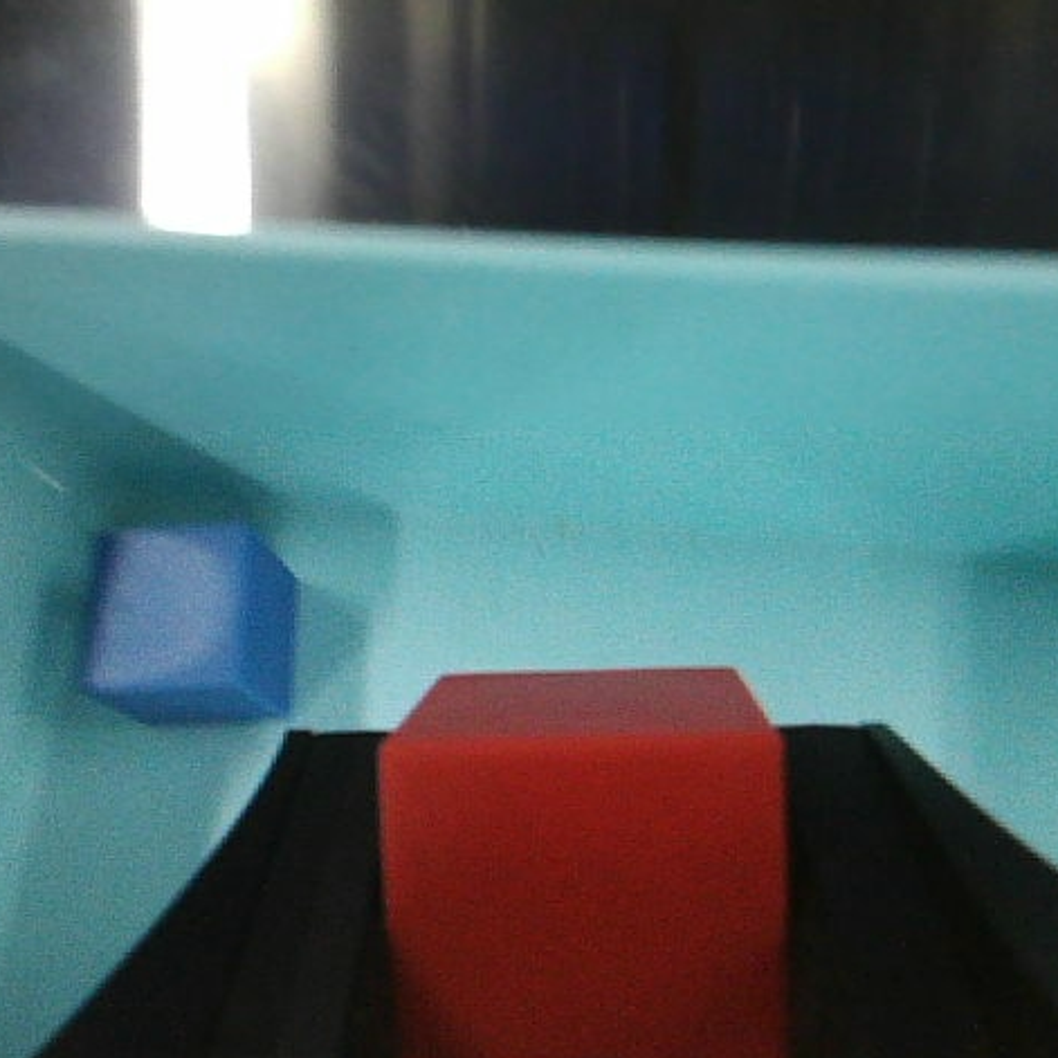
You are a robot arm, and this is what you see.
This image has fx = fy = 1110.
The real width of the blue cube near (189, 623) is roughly 0.042 m.
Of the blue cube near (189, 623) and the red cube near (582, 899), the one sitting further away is the blue cube.
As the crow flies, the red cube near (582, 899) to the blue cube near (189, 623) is 0.161 m.
